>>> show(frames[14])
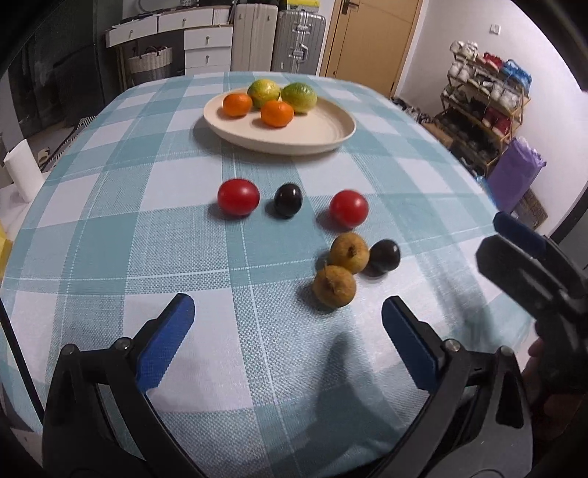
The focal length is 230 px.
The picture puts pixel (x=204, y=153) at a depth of 25.5 cm.
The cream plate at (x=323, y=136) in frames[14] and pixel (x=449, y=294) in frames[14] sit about 26.5 cm from each other.
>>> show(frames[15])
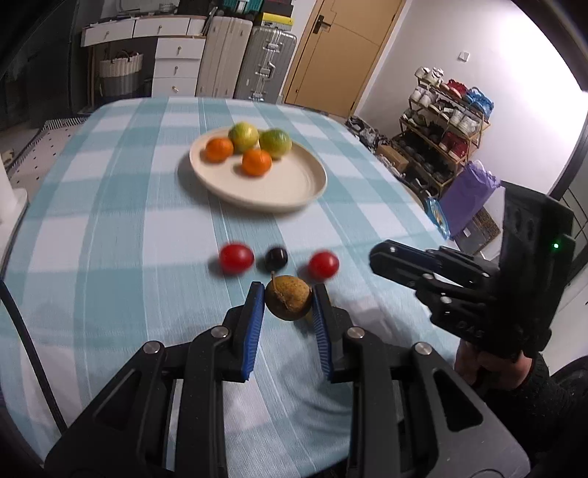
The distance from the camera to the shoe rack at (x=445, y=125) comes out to 147.6 cm.
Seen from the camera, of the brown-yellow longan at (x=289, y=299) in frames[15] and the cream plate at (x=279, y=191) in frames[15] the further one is the cream plate.
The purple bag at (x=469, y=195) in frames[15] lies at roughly 129.3 cm from the camera.
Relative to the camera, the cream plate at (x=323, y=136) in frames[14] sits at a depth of 31.0 cm.
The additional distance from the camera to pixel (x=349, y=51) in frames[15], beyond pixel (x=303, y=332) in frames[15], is 176.2 cm.
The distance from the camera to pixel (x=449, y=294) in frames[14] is 17.7 cm.
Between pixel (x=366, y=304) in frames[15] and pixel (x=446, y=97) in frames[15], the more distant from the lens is pixel (x=446, y=97) in frames[15].
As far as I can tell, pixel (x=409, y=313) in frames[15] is 26.9 cm from the camera.
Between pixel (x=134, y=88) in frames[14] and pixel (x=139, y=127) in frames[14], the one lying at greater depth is pixel (x=134, y=88) in frames[14].
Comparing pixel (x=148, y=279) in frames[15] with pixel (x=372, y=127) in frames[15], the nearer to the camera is pixel (x=148, y=279) in frames[15].
